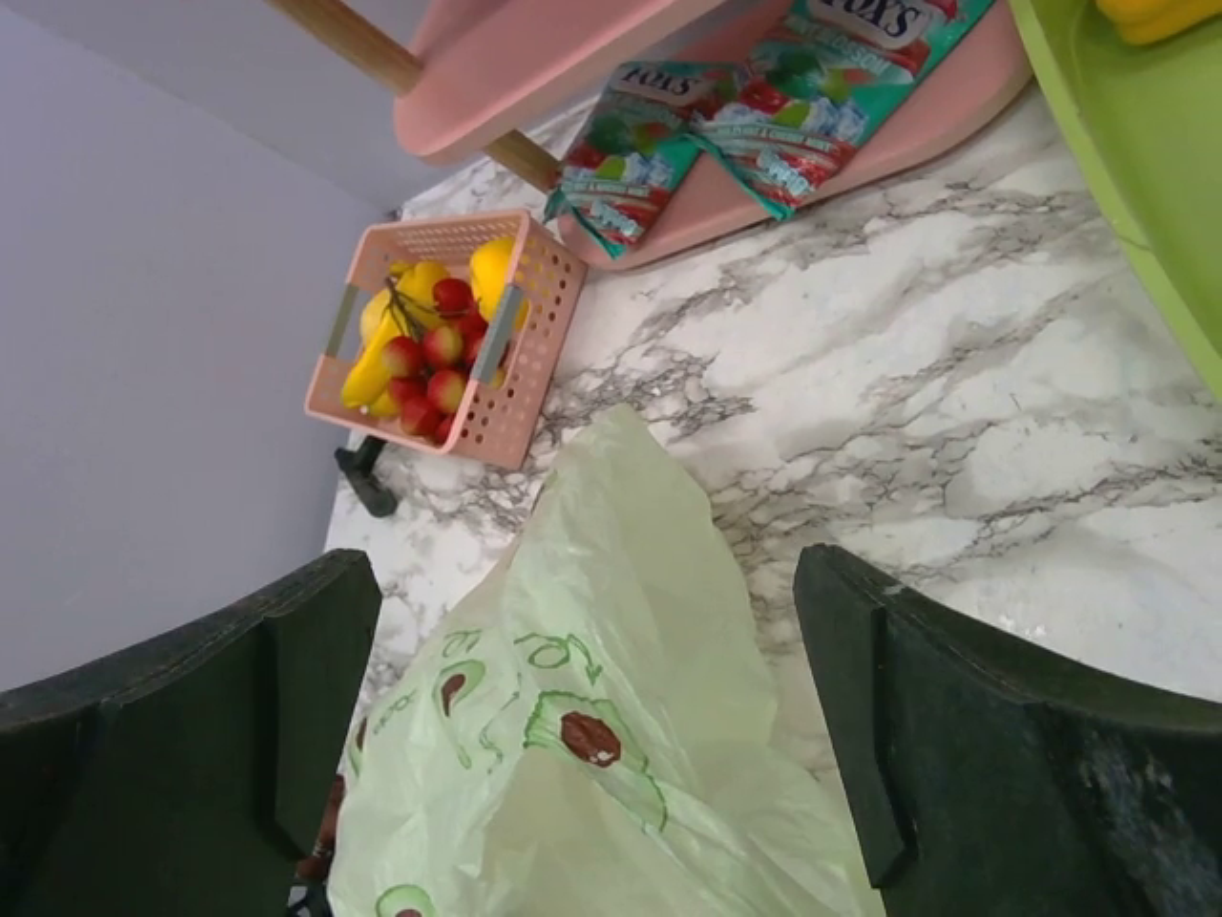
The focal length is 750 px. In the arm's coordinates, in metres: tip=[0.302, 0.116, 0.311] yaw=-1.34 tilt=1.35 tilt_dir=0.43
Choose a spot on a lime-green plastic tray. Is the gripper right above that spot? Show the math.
Lime-green plastic tray: pixel (1138, 109)
Where the gripper would land: (1016, 685)
Offset right in the picture ≈ 0.120 m
Offset up in the picture ≈ 0.273 m
Picture right, in the arm's axes = (cos(yaw), sin(yaw)) = (cos(-1.34), sin(-1.34)) = (0.229, -0.973)
Picture up, in the arm's axes = (-sin(yaw), cos(yaw)) = (0.973, 0.229)
Move = offset right × picture right + offset up × picture up = 0.120 × (0.229, -0.973) + 0.273 × (0.973, 0.229) = (0.293, -0.054) m
New position = tip + move = (0.302, 0.116) + (0.293, -0.054) = (0.595, 0.062) m
Distance to move = √(0.293² + (-0.054)²) = 0.298 m
Lined up (within 0.02 m)? 0.298 ≥ 0.02, so no
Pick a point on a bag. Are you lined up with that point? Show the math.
Bag: pixel (566, 759)
Where the gripper would land: (1016, 685)
Offset right in the picture ≈ -0.071 m
Offset up in the picture ≈ -0.035 m
Picture right, in the arm's axes = (cos(yaw), sin(yaw)) = (cos(-1.34), sin(-1.34)) = (0.229, -0.973)
Picture up, in the arm's axes = (-sin(yaw), cos(yaw)) = (0.973, 0.229)
Move = offset right × picture right + offset up × picture up = -0.071 × (0.229, -0.973) + (-0.035) × (0.973, 0.229) = (-0.050, 0.061) m
New position = tip + move = (0.302, 0.116) + (-0.050, 0.061) = (0.252, 0.177) m
Distance to move = √((-0.050)² + 0.061²) = 0.079 m
Lined up (within 0.02 m)? 0.079 ≥ 0.02, so no
